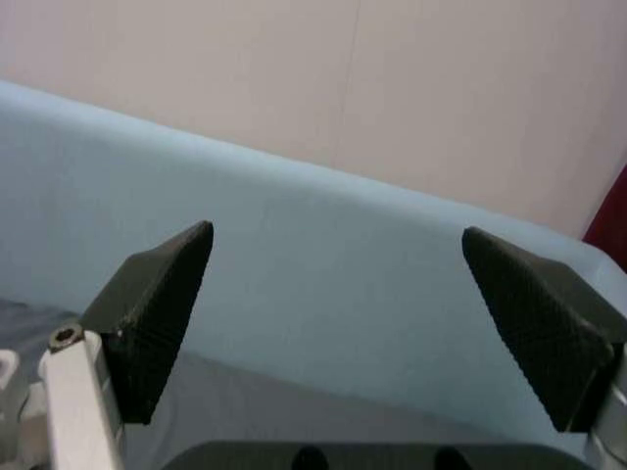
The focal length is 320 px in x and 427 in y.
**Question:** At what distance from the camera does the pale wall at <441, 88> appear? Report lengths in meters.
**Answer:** 0.475

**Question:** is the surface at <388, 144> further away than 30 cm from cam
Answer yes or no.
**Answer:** yes

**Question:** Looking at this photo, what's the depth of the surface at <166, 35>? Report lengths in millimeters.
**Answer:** 482

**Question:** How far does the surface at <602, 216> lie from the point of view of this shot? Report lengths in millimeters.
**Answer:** 485

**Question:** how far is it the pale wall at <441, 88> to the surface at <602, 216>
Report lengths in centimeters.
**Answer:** 29.0

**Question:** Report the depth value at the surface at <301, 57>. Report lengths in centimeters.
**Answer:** 47.8

